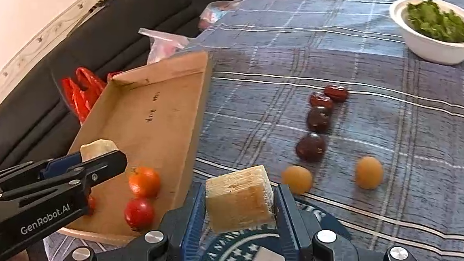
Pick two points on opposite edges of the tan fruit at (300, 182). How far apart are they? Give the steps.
Real span ≈ 2.8 cm
Edges: (286, 168), (309, 190)
Span in the image = √((309 − 286)² + (190 − 168)²) = 32 px
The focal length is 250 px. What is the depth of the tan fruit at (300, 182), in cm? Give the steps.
Distance from the camera = focal length × real span / span in the image = 250 × 2.8 / 32 = 21.9 cm
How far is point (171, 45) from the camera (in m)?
0.92
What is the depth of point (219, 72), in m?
0.40
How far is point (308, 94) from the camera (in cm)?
29.9
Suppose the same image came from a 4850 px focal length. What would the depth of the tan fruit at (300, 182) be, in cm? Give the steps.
Distance from the camera = focal length × real span / span in the image = 4850 × 2.8 / 32 = 424.4 cm
